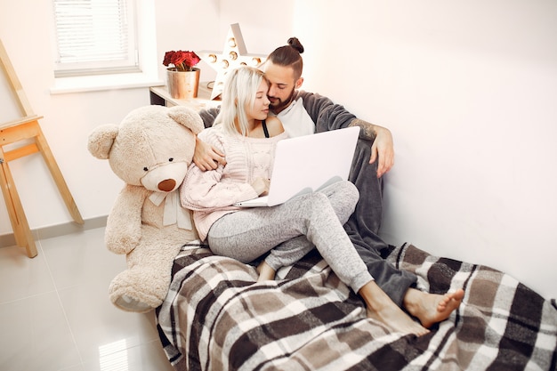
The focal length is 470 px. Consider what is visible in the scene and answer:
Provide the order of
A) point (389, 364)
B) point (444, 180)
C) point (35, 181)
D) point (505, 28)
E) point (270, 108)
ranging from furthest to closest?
1. point (35, 181)
2. point (270, 108)
3. point (444, 180)
4. point (505, 28)
5. point (389, 364)

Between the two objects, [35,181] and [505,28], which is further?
[35,181]

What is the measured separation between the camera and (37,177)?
8.15 feet

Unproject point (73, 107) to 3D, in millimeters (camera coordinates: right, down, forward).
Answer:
(-1081, -413, 2496)

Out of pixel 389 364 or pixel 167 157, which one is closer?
pixel 389 364

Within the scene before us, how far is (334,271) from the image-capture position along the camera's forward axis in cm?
157

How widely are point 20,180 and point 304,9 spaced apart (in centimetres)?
169

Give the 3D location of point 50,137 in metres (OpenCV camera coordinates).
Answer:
(-1.20, -0.25, 2.48)

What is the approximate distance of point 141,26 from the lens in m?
2.80

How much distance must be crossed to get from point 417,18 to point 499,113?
1.58ft

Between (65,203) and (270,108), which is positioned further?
(65,203)

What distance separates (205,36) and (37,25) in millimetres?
901

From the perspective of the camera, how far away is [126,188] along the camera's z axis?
1758mm

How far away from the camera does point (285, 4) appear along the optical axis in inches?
93.4

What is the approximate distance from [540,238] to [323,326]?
71 centimetres

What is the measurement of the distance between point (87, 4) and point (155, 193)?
1.52 meters

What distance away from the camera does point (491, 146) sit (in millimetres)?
1513

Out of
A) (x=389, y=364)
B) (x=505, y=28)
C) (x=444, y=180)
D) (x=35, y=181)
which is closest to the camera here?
(x=389, y=364)

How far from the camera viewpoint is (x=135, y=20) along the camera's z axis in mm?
2834

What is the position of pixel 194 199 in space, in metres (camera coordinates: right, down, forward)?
(-0.30, 0.05, 1.68)

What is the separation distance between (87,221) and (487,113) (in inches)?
84.5

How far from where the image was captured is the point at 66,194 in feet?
8.28

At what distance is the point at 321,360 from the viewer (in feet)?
3.98
